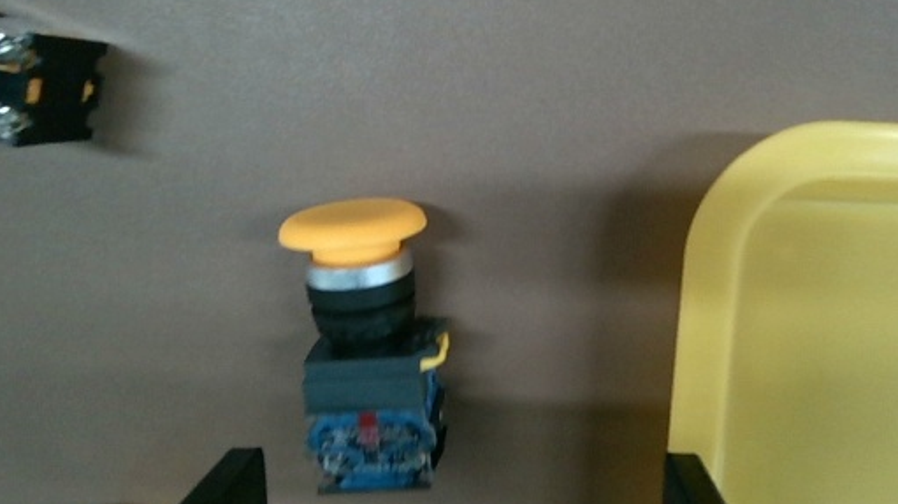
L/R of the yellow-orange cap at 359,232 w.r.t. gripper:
left
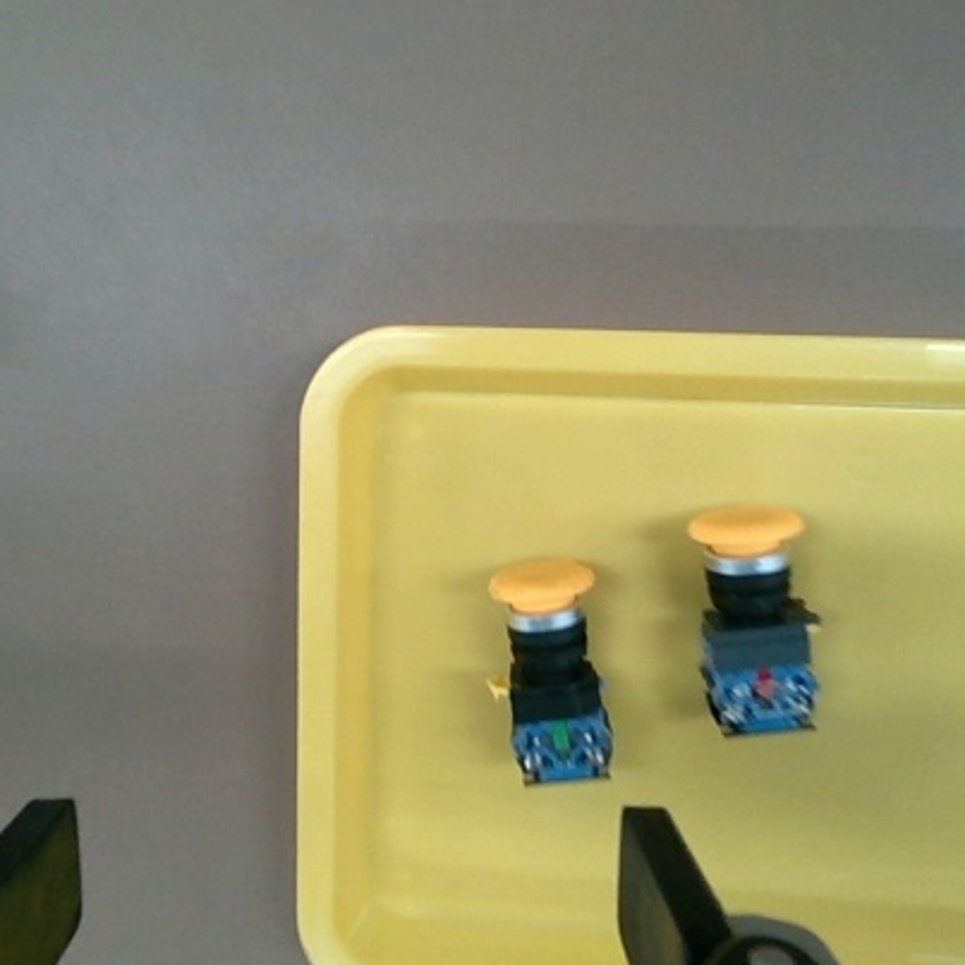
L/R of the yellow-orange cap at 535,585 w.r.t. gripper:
right
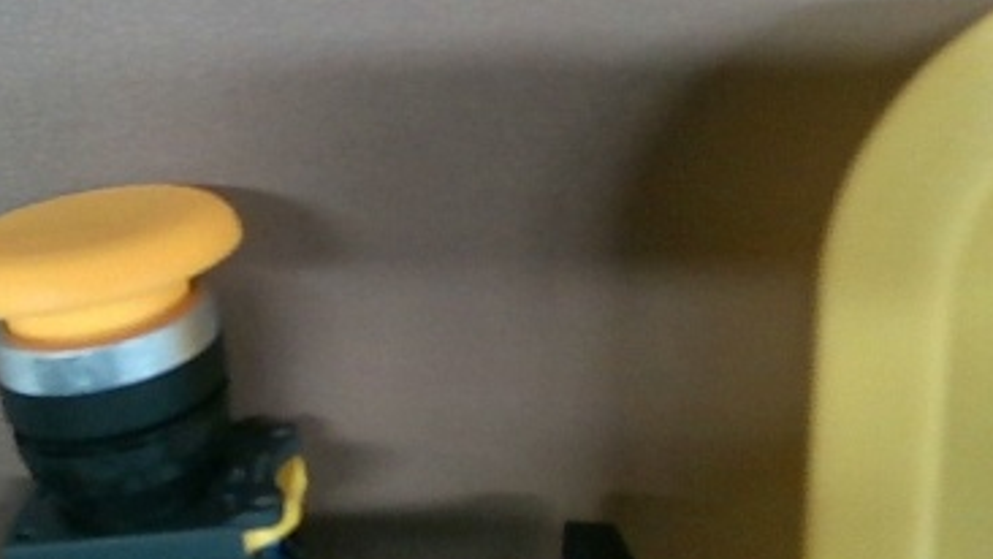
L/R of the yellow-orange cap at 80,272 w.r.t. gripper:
left
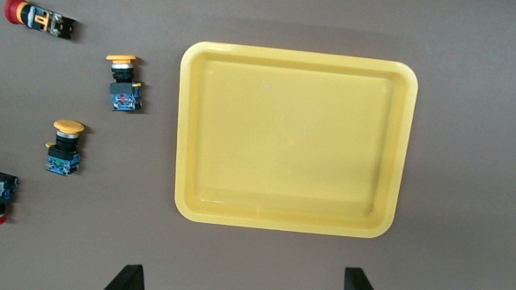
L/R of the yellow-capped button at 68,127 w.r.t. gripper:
left
